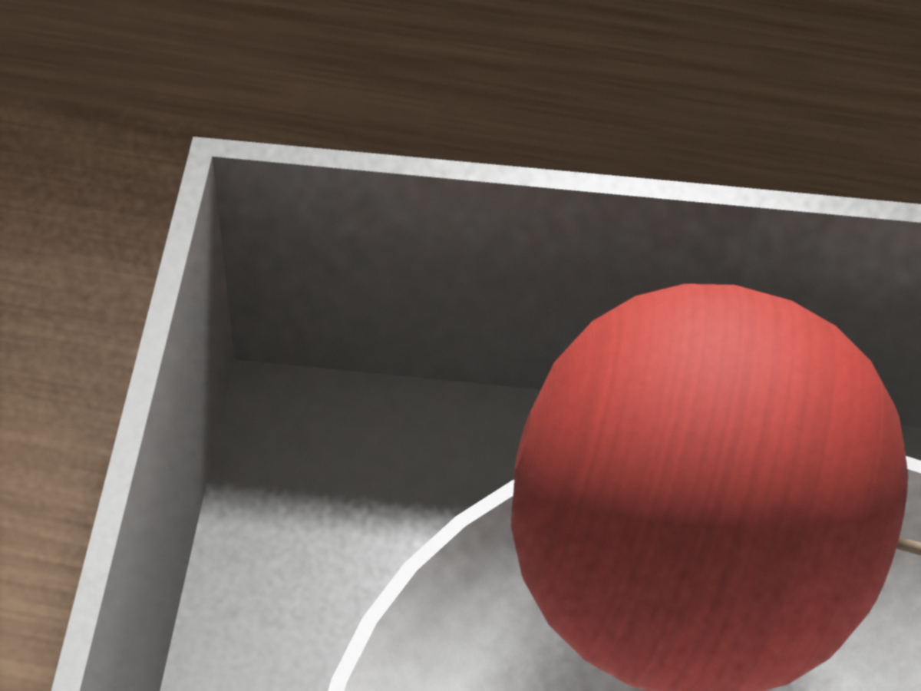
Operator: Is the gap between the camera and pixel [295, 515] smaller than 0.9 m? Format: JSON
Robot: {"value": true}
Operator: Is the gap between the camera and pixel [387, 191] smaller than 0.91 m? Format: JSON
Robot: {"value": true}
Operator: Is the gap between the camera and pixel [600, 625] smaller than 0.7 m? Format: JSON
Robot: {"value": true}
Operator: Is the gap between the camera and pixel [886, 381] smaller than 0.77 m? Format: JSON
Robot: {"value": true}
